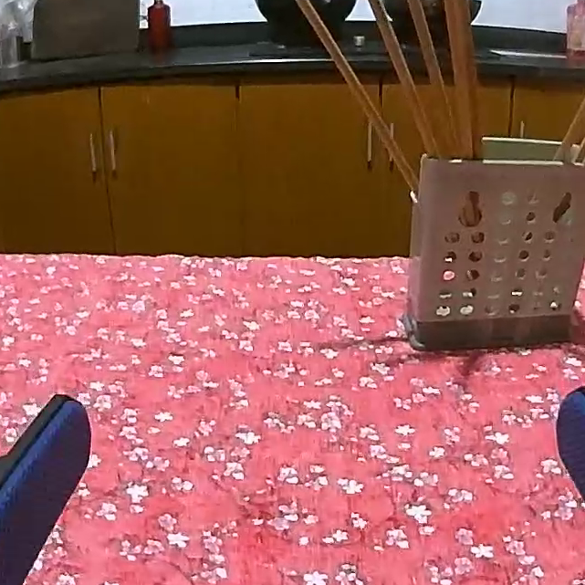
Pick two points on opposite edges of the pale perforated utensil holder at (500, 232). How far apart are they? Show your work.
Physical span ≈ 15.4 cm
Edge pixels: (498, 345), (512, 140)
Apparent span = sqrt((512 - 498)^2 + (345 - 140)^2) = 205 px
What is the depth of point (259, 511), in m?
0.258
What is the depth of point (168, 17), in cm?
182.9
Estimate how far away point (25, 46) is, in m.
1.809
